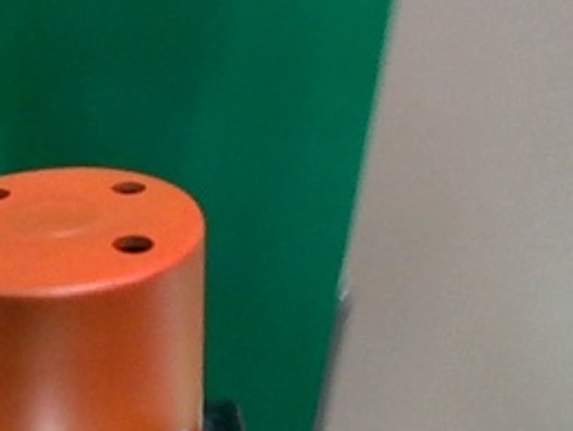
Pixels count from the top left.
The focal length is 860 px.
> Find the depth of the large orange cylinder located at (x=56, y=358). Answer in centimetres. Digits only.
10.9
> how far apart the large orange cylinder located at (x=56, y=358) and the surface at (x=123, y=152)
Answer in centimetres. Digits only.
10.5
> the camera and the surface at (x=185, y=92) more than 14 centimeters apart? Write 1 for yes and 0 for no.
1
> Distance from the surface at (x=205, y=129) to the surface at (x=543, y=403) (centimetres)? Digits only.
25.5
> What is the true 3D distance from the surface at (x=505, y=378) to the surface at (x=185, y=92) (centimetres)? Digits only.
23.9
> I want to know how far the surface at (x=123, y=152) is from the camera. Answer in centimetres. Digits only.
20.8
